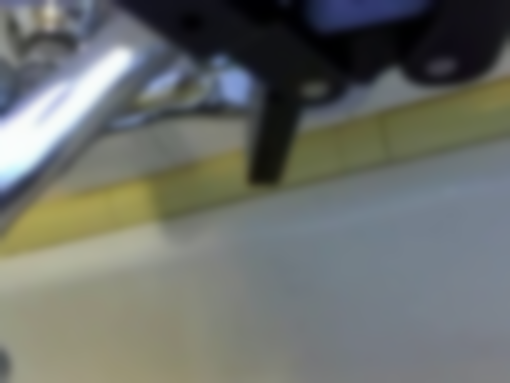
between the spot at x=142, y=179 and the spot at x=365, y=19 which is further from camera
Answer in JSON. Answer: {"estimate": "spot at x=142, y=179"}
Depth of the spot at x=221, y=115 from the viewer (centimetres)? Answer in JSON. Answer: {"estimate_cm": 26.5}
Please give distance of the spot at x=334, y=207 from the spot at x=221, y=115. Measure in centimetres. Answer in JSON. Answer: {"estimate_cm": 15.7}
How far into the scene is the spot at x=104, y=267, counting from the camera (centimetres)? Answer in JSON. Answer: {"estimate_cm": 46.5}
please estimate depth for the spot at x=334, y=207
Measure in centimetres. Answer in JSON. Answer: {"estimate_cm": 40.5}
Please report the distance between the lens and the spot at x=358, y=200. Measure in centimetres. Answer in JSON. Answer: {"estimate_cm": 40.1}
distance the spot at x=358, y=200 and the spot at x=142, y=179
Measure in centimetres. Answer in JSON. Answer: {"estimate_cm": 14.0}
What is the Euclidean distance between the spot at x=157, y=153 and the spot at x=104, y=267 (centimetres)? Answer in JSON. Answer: {"estimate_cm": 9.1}
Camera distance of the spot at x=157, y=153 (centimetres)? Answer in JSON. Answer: {"estimate_cm": 43.3}
